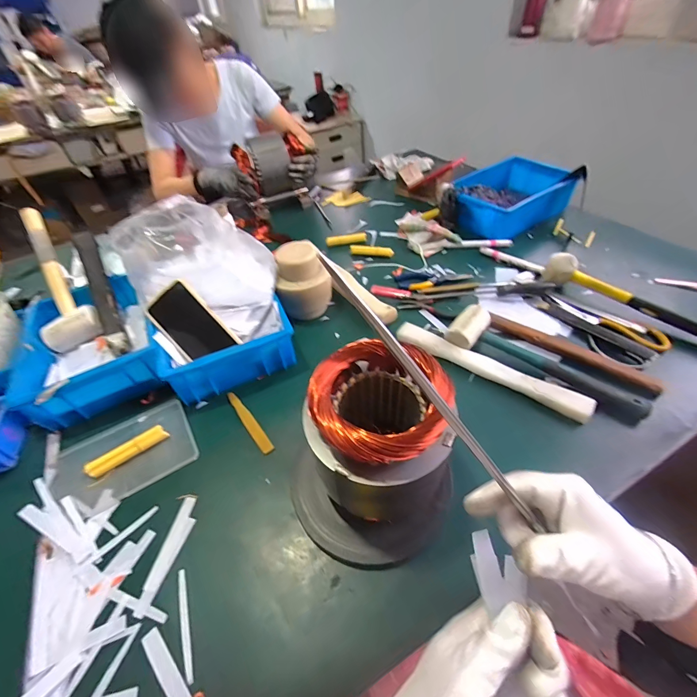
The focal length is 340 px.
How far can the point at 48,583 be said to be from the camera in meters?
0.374

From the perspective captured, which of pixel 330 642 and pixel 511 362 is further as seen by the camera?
pixel 511 362

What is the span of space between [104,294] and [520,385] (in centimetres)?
71.1

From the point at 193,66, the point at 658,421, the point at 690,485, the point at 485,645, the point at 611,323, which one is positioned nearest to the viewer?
the point at 485,645

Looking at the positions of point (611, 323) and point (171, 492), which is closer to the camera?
point (171, 492)

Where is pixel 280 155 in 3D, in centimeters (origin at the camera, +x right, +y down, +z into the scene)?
(-18.6, -52.9, 92.6)

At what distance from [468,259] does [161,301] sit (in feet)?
2.044

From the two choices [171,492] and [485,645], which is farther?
[171,492]

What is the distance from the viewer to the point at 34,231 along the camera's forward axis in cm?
63.8

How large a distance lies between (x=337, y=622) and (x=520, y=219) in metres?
0.811

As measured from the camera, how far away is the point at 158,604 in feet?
1.170

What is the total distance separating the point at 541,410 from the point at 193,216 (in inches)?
24.78

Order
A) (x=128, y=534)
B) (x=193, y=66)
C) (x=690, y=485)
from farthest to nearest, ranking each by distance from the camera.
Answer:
(x=193, y=66)
(x=690, y=485)
(x=128, y=534)

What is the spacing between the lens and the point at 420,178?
100.4 cm

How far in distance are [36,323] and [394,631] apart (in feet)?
2.388

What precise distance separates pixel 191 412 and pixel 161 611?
248 mm

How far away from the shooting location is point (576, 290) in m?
0.658

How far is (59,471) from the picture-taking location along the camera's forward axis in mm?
460

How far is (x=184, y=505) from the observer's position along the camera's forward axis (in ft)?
1.396

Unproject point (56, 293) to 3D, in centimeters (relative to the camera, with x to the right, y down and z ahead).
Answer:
(-53.5, -10.1, 62.0)

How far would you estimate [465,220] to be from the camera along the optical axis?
0.838 metres

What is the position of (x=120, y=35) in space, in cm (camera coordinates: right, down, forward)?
(-56.6, -77.6, 83.7)

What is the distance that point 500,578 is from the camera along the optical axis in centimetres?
23.9
